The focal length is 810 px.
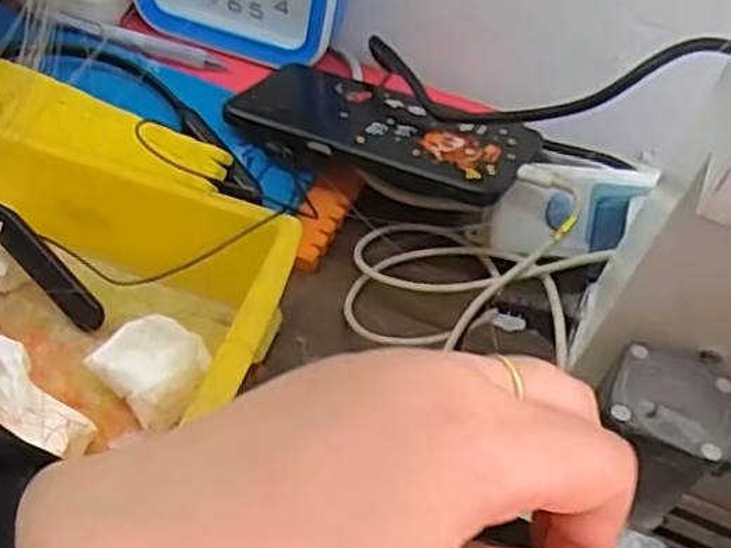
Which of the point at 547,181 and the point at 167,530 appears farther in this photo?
the point at 547,181

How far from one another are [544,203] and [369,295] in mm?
107

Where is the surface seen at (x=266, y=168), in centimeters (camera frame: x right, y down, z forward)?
(-6.1, -6.2, 48.6)

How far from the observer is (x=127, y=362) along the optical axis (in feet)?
1.274

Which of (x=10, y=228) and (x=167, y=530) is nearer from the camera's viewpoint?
(x=167, y=530)

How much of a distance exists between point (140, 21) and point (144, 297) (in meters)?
0.219

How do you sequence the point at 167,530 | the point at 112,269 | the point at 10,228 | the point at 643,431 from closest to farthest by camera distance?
the point at 167,530 → the point at 643,431 → the point at 10,228 → the point at 112,269

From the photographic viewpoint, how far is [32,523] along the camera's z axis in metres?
0.172

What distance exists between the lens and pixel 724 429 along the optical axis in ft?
1.008

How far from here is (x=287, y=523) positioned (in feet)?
0.557

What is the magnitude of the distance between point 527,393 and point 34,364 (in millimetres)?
278

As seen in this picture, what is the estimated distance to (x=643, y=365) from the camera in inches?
12.63

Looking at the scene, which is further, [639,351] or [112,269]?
[112,269]

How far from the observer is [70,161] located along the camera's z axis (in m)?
0.407

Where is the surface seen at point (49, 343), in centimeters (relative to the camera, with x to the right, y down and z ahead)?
(-16.6, 3.6, 40.4)

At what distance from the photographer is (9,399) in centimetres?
34.1

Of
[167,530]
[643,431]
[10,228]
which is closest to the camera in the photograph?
[167,530]

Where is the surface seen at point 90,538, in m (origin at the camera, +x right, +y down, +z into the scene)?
(-0.060, 0.058, 0.167)

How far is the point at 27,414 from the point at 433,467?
0.780 feet

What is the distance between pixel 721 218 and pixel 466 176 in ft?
0.657

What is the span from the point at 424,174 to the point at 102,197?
169 millimetres

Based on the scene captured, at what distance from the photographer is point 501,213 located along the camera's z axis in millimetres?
473

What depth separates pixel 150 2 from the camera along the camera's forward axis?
546 millimetres
